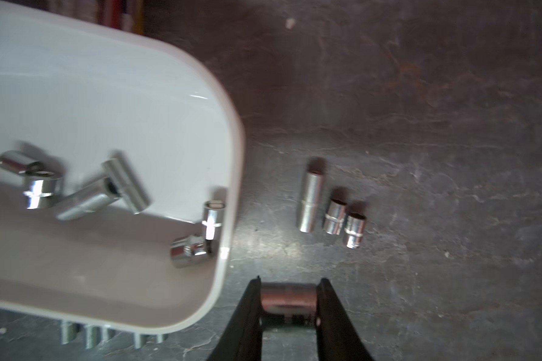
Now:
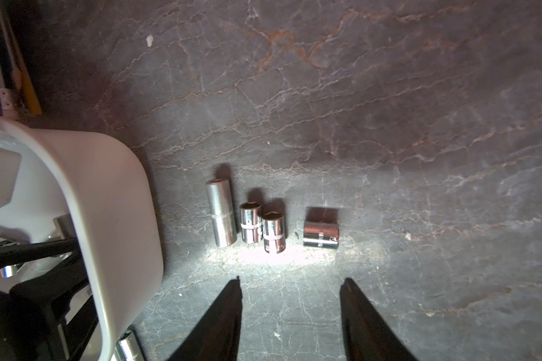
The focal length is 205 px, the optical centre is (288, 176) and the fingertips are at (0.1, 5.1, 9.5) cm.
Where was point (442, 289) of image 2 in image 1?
[456, 298]
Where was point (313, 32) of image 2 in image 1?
[435, 76]
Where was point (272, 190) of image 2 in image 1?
[355, 192]
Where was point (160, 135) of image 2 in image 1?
[268, 114]
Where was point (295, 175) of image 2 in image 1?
[379, 185]
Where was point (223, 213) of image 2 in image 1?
[314, 202]
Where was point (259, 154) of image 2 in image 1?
[355, 159]
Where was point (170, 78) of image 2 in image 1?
[297, 65]
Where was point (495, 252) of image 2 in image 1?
[499, 278]
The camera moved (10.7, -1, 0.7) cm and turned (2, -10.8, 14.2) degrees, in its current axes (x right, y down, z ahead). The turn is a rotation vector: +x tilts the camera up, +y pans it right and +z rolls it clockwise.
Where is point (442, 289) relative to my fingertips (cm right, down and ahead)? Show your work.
Same point in image 1: (456, 298)
Lens distortion: small
Without the rotation = (456, 298) rotated by (-2, 10.8, -14.2) degrees = (574, 275)
Parallax in x = 574 − 442 = 132 px
Pixels from centre = 574 − 288 = 286 px
Depth = (focal length × move right − pixels from centre × move ahead) ÷ parallax = (205 × 10.7 − 286 × 0.7) ÷ 132 = (2193.5 − 200.2) ÷ 132 = 1993.3 ÷ 132 = 15.1 cm
Right of the camera ≈ 11.4 cm
Down from the camera ≈ 7.8 cm
From the fingertips = (right, down, depth) − fingertips = (11.4, 7.8, 15.1) − (0.1, 5.1, 9.5) = (11.3, 2.7, 5.6) cm
Between the fingers? no
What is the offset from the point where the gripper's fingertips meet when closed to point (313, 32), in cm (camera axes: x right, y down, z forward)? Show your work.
Same point in image 1: (435, 76)
Lens distortion: small
Without the rotation = (435, 76) rotated by (-2, 10.8, -14.2) degrees = (464, 27)
Parallax in x = 464 − 313 = 151 px
Pixels from centre = 464 − 288 = 176 px
Depth = (focal length × move right − pixels from centre × move ahead) ÷ parallax = (205 × 10.7 − 176 × 0.7) ÷ 151 = (2193.5 − 123.2) ÷ 151 = 2070.3 ÷ 151 = 13.7 cm
Right of the camera ≈ 1.7 cm
Down from the camera ≈ -9.0 cm
From the fingertips = (right, down, depth) − fingertips = (1.7, -9.0, 13.7) − (0.1, 5.1, 9.5) = (1.6, -14.1, 4.2) cm
Between the fingers? no
